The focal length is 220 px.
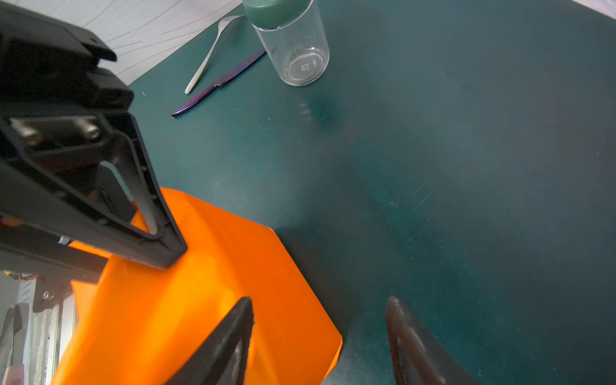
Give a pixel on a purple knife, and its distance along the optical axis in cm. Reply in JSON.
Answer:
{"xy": [216, 85], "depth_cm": 39.3}

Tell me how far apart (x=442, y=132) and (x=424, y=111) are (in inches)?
1.34

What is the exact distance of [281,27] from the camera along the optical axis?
0.250 m

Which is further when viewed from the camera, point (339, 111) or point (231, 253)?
point (339, 111)

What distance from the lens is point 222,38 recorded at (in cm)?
45.7

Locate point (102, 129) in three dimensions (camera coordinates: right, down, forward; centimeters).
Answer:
(-10.5, -2.8, 10.8)

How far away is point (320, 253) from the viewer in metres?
0.239

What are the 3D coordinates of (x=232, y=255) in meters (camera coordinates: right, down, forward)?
(-0.050, 0.039, 0.136)

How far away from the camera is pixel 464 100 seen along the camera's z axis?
25.9cm

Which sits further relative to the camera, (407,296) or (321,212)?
(321,212)

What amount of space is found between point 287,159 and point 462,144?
0.209m

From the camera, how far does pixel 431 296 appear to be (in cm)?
19.9

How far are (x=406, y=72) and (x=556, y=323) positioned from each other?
0.286 meters

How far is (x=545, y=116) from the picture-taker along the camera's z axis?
22.8 cm

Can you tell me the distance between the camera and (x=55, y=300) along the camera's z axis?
30.4cm

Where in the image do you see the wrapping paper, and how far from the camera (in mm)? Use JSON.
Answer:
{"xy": [200, 300], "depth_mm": 114}

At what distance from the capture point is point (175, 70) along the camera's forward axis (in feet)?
1.513

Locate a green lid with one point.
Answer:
(277, 11)

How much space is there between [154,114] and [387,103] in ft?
1.420

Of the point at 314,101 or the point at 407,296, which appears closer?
the point at 407,296
